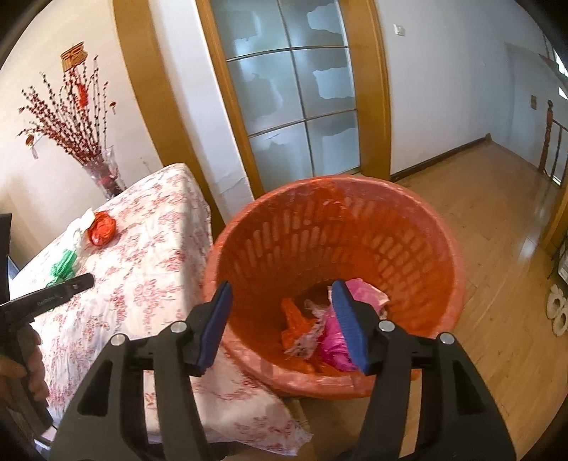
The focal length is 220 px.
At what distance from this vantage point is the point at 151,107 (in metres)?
0.700

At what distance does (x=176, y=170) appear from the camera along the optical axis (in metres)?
0.490

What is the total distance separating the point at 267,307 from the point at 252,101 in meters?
1.238

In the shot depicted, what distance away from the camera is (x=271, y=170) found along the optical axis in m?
1.477

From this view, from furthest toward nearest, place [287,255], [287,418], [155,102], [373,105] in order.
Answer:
[373,105] → [155,102] → [287,255] → [287,418]

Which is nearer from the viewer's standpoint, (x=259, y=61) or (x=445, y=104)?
(x=259, y=61)

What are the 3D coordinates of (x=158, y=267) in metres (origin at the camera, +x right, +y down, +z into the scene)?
(-0.151, 0.044, 0.234)

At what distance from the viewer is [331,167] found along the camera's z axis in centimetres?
165.5

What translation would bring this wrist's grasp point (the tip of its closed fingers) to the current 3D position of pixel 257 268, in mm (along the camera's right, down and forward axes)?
(-37, 18, 189)

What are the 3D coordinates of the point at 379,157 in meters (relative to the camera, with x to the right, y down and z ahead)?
(0.733, -0.559, 1.463)

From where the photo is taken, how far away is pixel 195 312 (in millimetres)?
87

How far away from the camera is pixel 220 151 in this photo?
0.971 meters

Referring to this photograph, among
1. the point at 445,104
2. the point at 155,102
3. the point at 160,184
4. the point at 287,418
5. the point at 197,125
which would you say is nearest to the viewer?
the point at 287,418

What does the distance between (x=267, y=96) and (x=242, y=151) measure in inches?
19.09

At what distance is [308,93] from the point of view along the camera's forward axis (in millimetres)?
1239

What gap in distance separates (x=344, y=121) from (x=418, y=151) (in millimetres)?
727

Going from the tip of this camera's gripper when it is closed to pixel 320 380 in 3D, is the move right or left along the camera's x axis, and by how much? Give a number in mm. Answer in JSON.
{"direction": "right", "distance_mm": 25}

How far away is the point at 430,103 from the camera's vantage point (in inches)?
50.54

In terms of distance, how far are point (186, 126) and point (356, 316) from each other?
102.0 centimetres

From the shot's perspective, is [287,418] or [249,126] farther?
[249,126]

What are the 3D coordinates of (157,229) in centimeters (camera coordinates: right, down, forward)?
(-19.4, -0.3, 30.0)

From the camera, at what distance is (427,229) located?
0.739 ft

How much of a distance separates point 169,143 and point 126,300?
854mm

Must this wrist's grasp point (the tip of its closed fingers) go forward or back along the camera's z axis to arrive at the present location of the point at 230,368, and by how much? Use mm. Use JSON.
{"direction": "forward", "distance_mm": 52}

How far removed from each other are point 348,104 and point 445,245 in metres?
1.568

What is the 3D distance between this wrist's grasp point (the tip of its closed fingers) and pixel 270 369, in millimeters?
67
